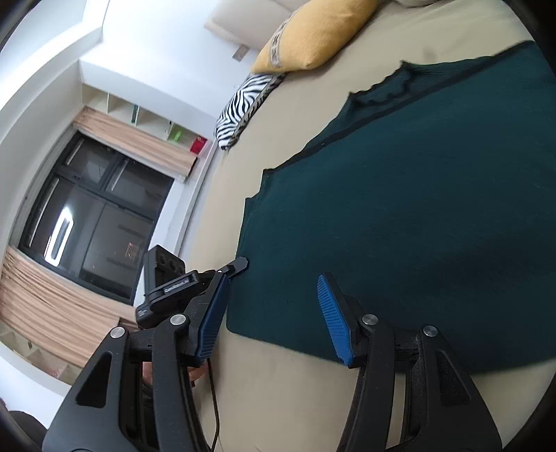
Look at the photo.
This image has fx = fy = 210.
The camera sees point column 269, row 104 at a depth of 51.8 cm.
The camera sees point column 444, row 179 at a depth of 10.2 cm.
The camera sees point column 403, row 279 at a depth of 10.8 cm.
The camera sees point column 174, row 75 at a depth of 150.4 cm.
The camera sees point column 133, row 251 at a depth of 206.2 cm.
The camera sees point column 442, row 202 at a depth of 10.1 cm.
